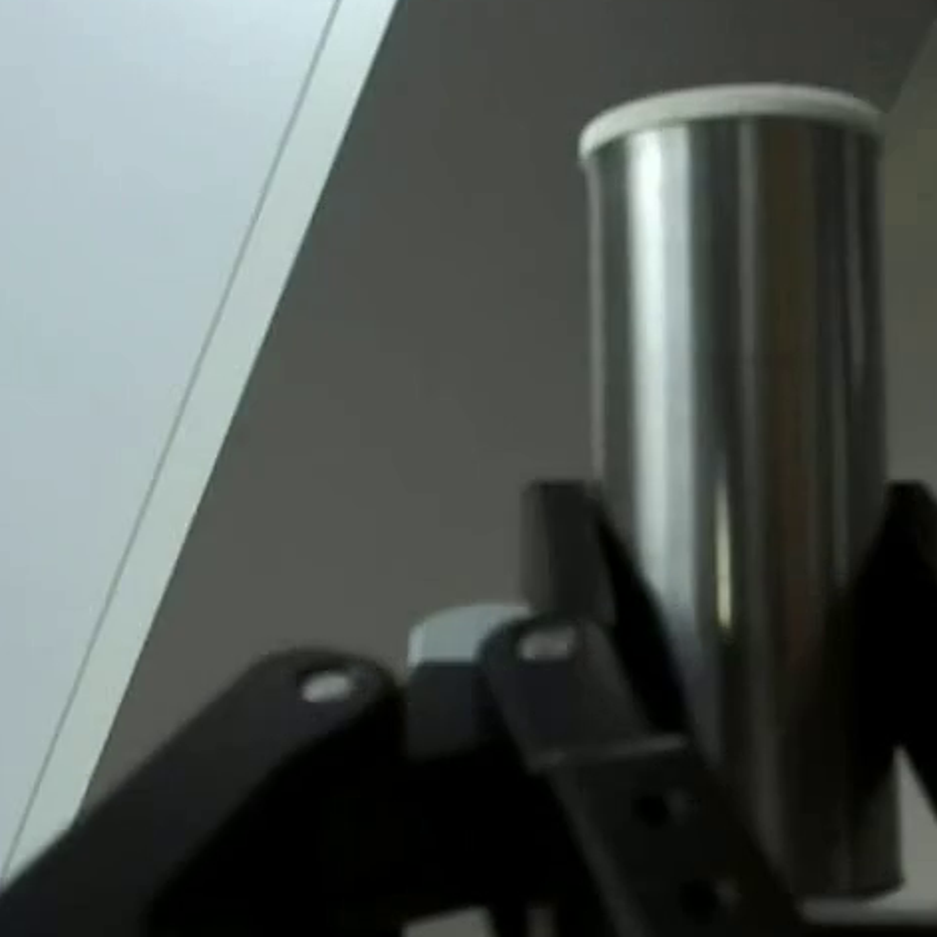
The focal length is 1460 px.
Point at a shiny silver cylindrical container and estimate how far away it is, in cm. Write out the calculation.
Location: (735, 257)
Edge pixels: (604, 495), (884, 488)
Apparent size = sqrt((884 - 604)**2 + (495 - 488)**2) = 280 px
Actual size ~ 2.8 cm
Depth = focal length * actual size / apparent size = 1460 * 2.8 / 280 = 14.6 cm
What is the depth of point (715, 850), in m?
0.092
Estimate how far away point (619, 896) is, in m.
0.088
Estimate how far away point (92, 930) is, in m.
0.091
